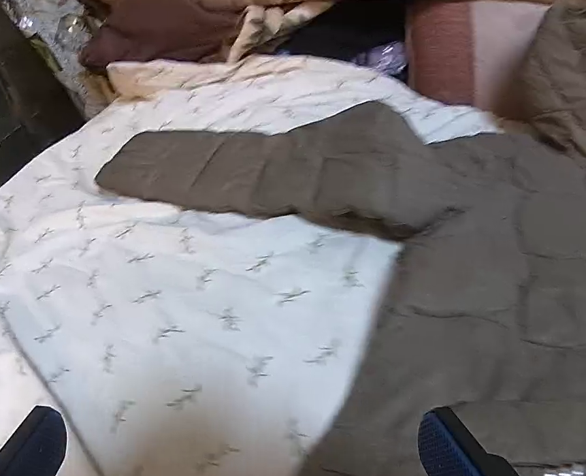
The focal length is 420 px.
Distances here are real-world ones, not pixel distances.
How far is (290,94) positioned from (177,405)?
48.6cm

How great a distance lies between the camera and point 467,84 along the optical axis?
0.588m

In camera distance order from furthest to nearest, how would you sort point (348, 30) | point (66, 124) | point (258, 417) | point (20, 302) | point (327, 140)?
point (66, 124), point (348, 30), point (327, 140), point (20, 302), point (258, 417)

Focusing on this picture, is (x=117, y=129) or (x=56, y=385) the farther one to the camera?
(x=117, y=129)

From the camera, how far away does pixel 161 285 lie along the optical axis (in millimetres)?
345

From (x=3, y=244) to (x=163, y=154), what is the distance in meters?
0.228

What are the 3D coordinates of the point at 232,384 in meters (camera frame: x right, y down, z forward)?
(-0.039, 0.097, 0.263)

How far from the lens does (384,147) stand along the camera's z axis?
0.382 meters

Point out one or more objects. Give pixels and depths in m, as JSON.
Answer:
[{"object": "sheet", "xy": [124, 309], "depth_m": 0.326}, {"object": "jacket", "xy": [551, 296], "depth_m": 0.271}]

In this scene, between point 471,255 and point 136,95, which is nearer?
point 471,255

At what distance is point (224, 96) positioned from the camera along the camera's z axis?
633 millimetres

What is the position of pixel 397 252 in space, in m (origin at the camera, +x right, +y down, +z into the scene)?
(0.091, 0.011, 0.358)

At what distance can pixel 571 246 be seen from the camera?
0.315 meters

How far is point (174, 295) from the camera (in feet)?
1.099

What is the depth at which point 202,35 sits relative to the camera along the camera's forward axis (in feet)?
2.081

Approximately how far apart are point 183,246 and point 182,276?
41 millimetres

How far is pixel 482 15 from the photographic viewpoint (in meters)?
0.545

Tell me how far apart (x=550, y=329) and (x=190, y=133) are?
47.0 cm
